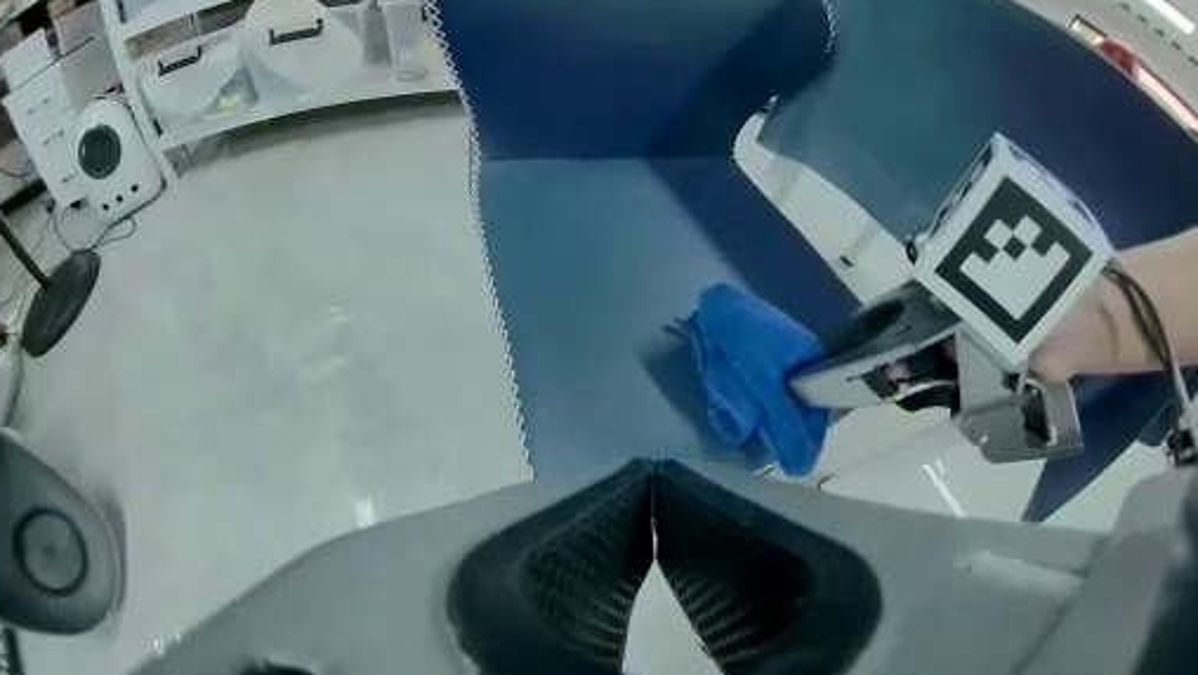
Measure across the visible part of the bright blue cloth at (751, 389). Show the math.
Physical span ≈ 10.0 cm
Endpoints: (725, 439), (790, 316)
Span in pixels = √((790 - 725)² + (439 - 316)²) = 139 px
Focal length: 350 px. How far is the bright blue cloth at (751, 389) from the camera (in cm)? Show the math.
Depth = focal length · physical span / span in pixels = 350 · 10.0 / 139 = 25.2 cm
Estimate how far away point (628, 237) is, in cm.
35.5
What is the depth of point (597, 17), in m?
0.30
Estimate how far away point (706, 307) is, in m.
0.26
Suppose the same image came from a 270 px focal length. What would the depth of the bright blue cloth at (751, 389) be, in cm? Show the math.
Depth = focal length · physical span / span in pixels = 270 · 10.0 / 139 = 19.4 cm
